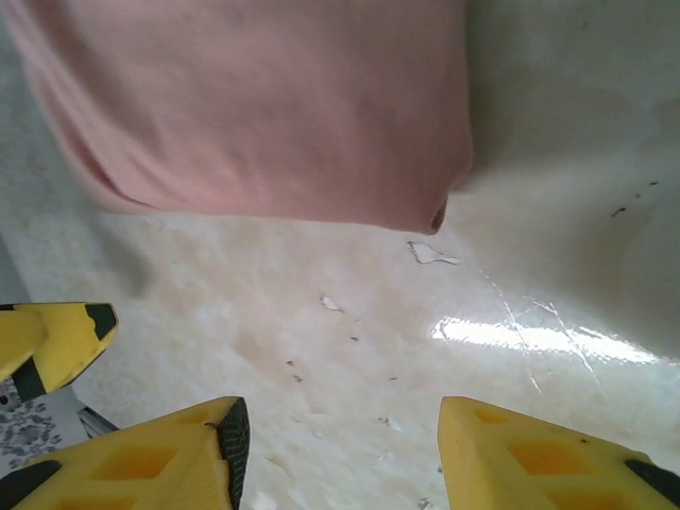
Is it more than 0.07m from the camera to the pink hem at (255, 106)? Return JSON.
Answer:
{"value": true}
Determine the distance from the surface at (558, 35) to the pink hem at (255, 106). Give it in m. Return JSON.
Answer:
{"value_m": 0.078}
In this photo, does the surface at (258, 311) lie less than 0.3m from the point the shot was taken from? Return JSON.
Answer:
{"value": true}
Of the surface at (558, 35) and the surface at (151, 219), which one is farther from the camera? Return JSON.
Answer:
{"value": "surface at (151, 219)"}
Find the distance between the surface at (611, 356) and the camera. Give it in m. Return JSON.
Answer:
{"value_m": 0.101}
Tell me the distance from the viewpoint to the surface at (408, 374). Give it in m. Return JSON.
Answer:
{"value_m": 0.150}
depth of the surface at (56, 333)
Give it in m. Return JSON.
Answer:
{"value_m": 0.254}
